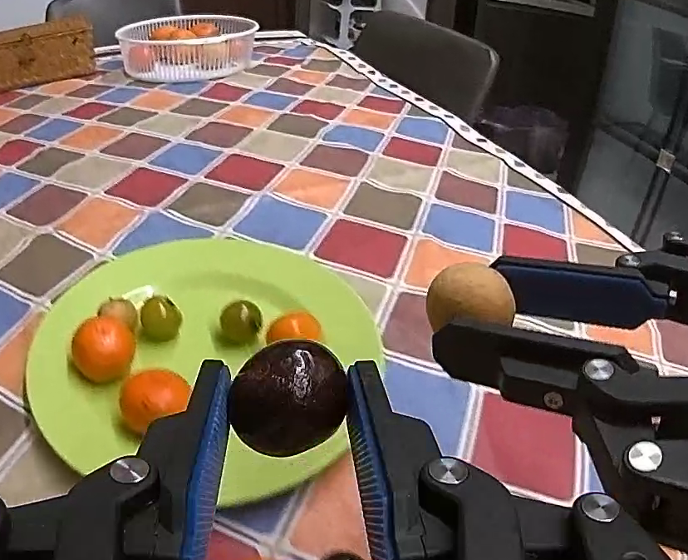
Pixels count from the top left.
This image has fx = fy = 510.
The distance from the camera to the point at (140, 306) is 309mm.
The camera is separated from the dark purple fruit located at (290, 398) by 110mm.
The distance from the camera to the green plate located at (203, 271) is 364mm.
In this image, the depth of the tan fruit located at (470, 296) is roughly 141mm.
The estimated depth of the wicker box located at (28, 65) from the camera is 722mm.
